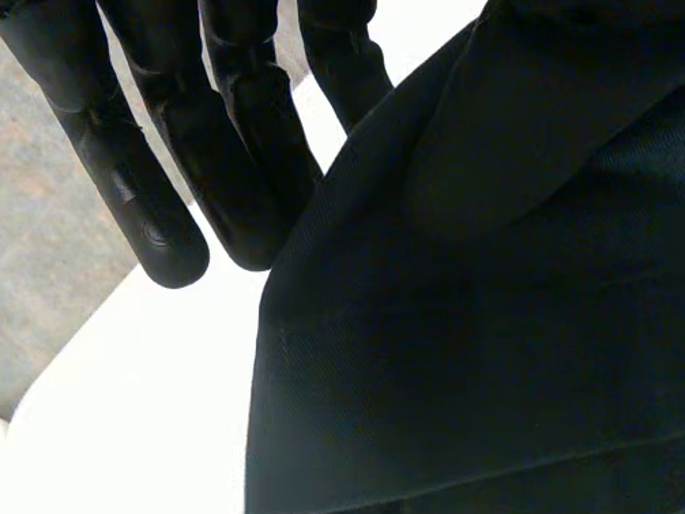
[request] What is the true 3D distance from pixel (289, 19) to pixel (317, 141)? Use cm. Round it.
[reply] Looks like 18 centimeters.
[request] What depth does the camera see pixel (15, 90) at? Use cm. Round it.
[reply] The depth is 54 centimeters.
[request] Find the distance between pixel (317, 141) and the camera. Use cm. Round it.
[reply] It's roughly 58 centimeters from the lens.
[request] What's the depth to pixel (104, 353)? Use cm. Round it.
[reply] It's roughly 56 centimeters from the lens.
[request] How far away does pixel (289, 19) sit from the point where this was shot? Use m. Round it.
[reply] It's about 0.65 meters away.
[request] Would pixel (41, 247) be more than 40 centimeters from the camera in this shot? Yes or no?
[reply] yes
